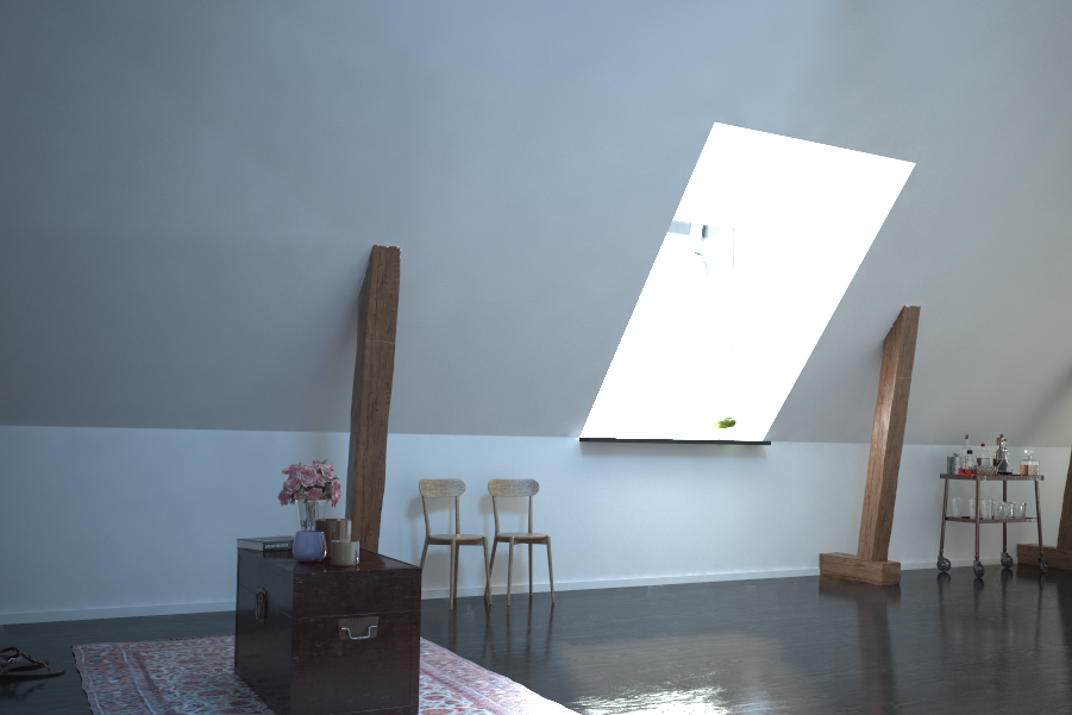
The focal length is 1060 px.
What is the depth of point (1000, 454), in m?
8.010
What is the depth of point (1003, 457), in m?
7.924
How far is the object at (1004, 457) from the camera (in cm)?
784.8
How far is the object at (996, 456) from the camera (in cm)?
818.6
